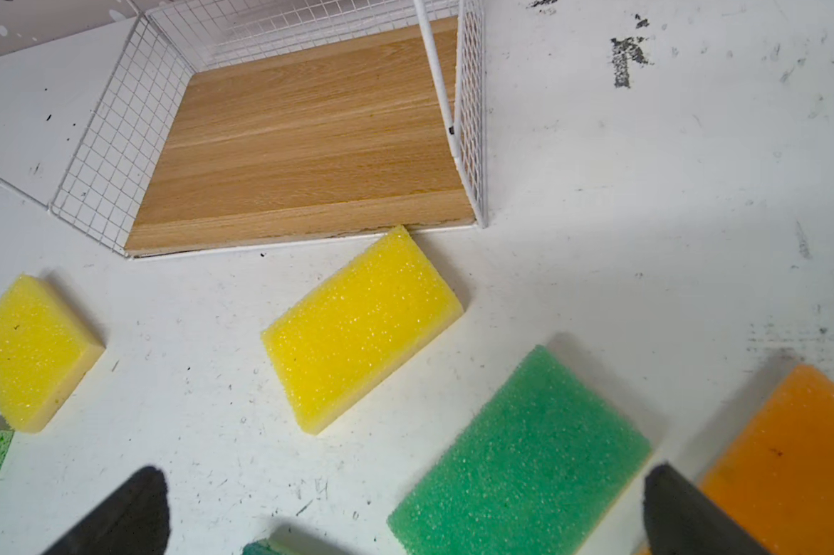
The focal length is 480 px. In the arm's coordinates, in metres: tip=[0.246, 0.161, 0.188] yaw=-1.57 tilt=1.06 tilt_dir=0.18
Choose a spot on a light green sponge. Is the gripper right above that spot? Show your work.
Light green sponge: at (519, 490)
Spot straight below the gripper: (504, 518)
Gap right in the image ≈ 0.008 m
Gap up in the image ≈ 0.011 m
Image right, in the arm's axes = (cos(yaw), sin(yaw)) = (cos(-1.57), sin(-1.57)) = (0.001, -1.000)
Image up, in the arm's axes = (-sin(yaw), cos(yaw)) = (1.000, 0.001)
Move = gap right × image right + gap up × image up = 0.008 × (0.001, -1.000) + 0.011 × (1.000, 0.001) = (0.011, -0.008) m
Goal = tip + move = (0.246, 0.161) + (0.011, -0.008) = (0.257, 0.153) m
Distance to move = √(0.011² + (-0.008)²) = 0.014 m
Lined up (within 0.02 m)? 0.014 < 0.02, so yes
